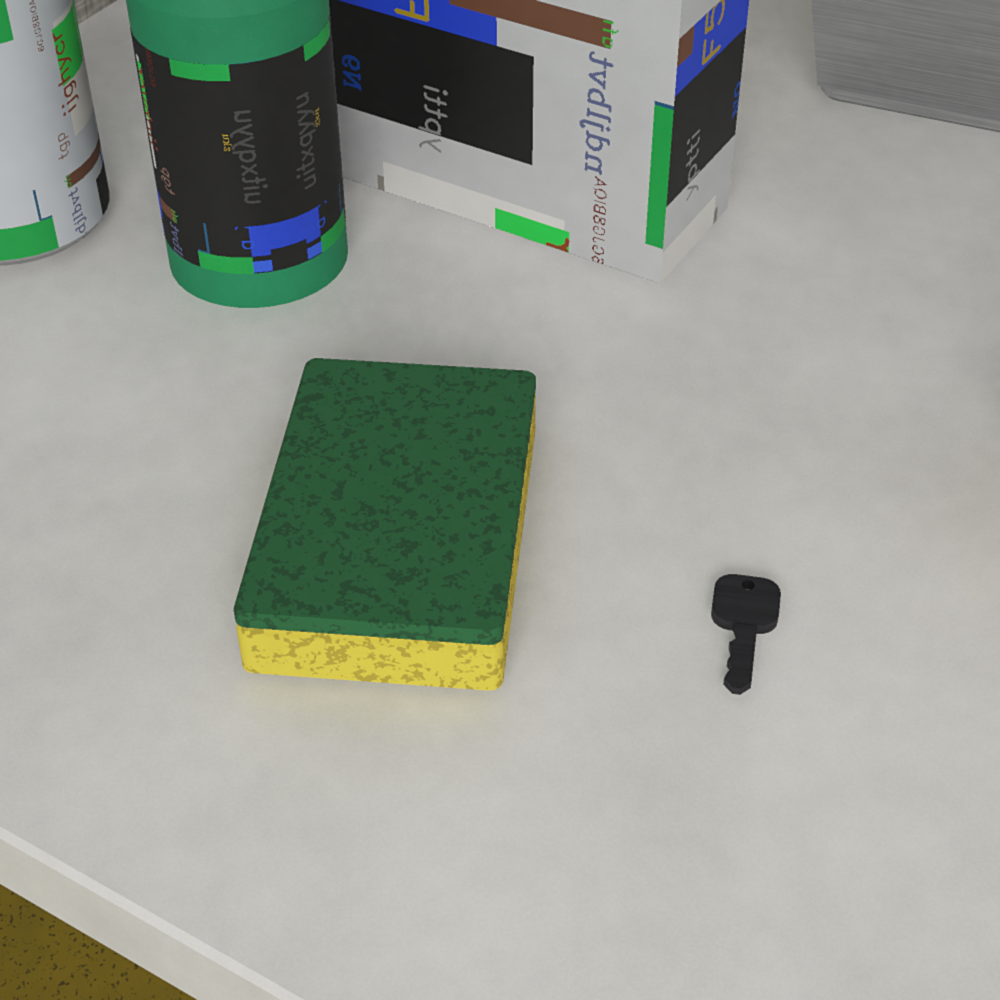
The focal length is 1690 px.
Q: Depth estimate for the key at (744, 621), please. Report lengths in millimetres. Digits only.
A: 489
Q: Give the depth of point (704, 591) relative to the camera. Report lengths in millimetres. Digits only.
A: 504
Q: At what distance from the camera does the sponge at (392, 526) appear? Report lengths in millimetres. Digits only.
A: 487
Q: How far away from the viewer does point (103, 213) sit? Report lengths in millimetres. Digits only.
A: 642
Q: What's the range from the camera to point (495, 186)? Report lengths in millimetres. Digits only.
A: 630
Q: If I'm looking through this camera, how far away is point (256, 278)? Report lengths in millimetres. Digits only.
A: 599
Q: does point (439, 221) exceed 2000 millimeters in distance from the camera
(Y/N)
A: N
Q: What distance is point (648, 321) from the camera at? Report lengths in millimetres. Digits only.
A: 601
